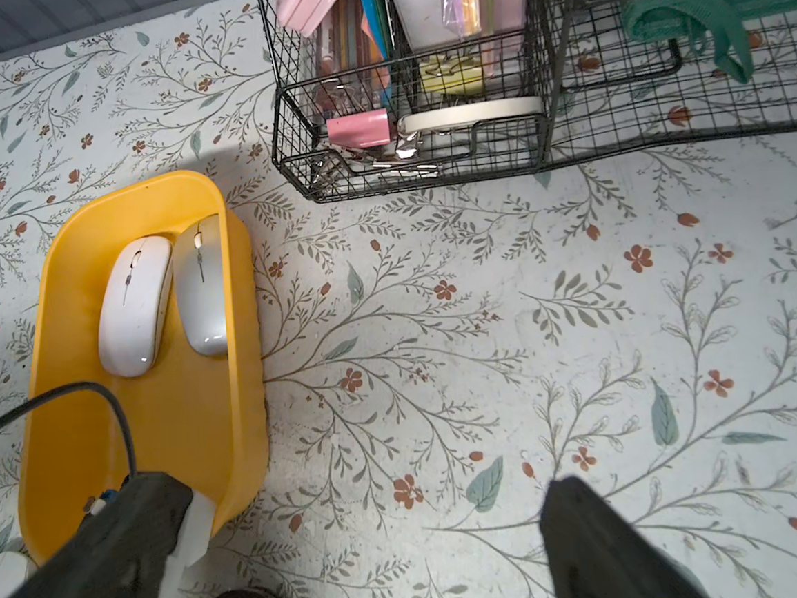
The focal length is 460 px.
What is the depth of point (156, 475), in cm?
9.5
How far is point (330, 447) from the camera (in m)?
0.328
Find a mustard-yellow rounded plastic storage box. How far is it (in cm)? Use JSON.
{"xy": [194, 409], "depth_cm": 36.7}
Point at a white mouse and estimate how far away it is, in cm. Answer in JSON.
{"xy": [139, 280], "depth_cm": 38.2}
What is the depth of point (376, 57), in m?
0.384
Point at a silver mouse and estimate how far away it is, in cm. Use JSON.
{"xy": [199, 248], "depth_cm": 37.7}
